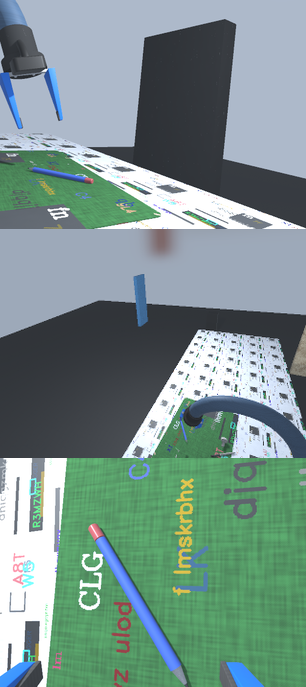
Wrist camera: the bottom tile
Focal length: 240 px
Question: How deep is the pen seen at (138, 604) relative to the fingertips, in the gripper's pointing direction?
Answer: ~9.2 cm

